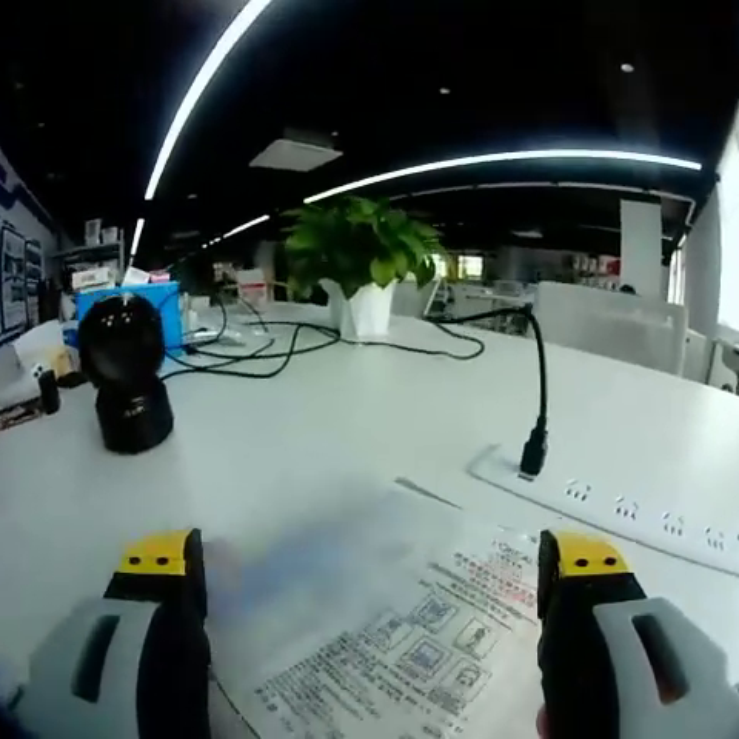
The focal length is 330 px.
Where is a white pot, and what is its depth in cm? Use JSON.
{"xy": [365, 313], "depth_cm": 68.9}
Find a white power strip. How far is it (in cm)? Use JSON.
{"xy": [642, 514], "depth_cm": 16.3}
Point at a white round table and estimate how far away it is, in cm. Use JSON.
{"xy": [334, 431], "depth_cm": 29.2}
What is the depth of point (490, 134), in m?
2.739
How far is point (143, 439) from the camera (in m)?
0.229
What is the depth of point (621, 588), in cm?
5.5
